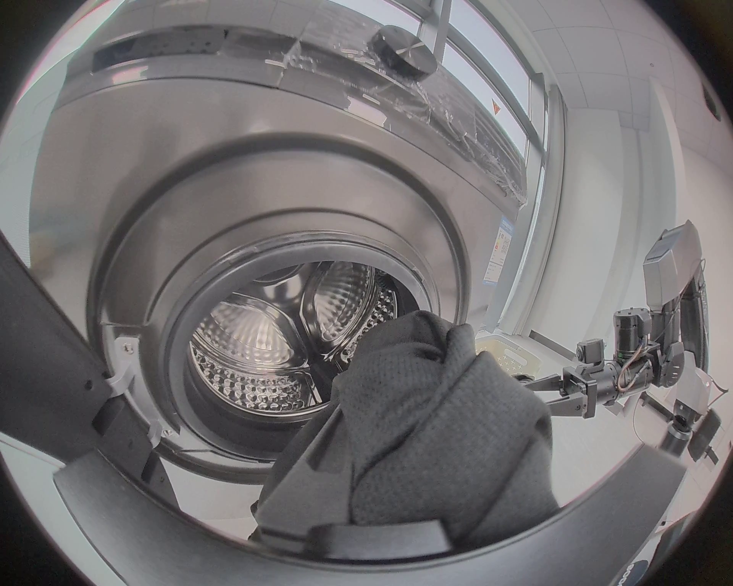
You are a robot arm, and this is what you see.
**What's the depth of point column 202, row 300 in this frame?
[1] 12 cm [2] 24 cm**
[1] 12 cm

**What's the depth of point column 240, row 258 in this frame?
[1] 21 cm [2] 36 cm [3] 7 cm [4] 12 cm**
[4] 12 cm

**What's the depth of point column 414, row 139 in this frame?
[1] 4 cm [2] 7 cm [3] 14 cm**
[3] 14 cm

